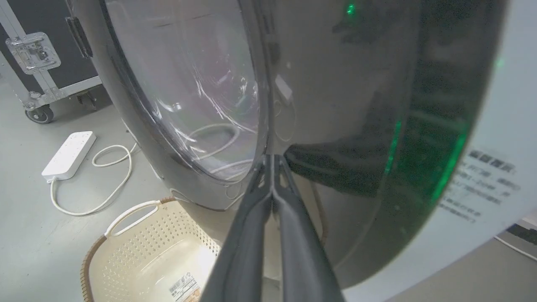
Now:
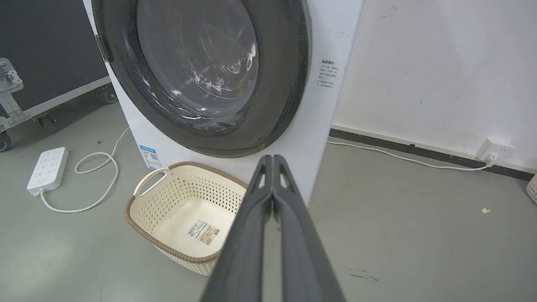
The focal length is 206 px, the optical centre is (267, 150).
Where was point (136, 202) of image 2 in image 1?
[108, 244]
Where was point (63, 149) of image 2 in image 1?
[90, 134]
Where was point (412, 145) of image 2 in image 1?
[529, 231]
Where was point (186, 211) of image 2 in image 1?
[178, 252]
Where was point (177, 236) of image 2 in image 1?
[156, 289]
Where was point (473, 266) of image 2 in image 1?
out of view
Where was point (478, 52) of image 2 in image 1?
out of view
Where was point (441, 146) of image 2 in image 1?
out of view
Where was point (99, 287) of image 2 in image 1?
out of view
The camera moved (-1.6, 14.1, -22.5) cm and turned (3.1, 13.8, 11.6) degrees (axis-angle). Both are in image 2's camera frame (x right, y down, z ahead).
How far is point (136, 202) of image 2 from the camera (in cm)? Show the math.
Same point in image 1: (108, 244)
Lens distortion: too large to triangulate
Estimated depth ≈ 52.9 cm
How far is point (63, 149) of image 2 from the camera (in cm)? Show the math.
Same point in image 1: (90, 134)
Lens distortion: too large to triangulate
Estimated depth ≈ 84.7 cm
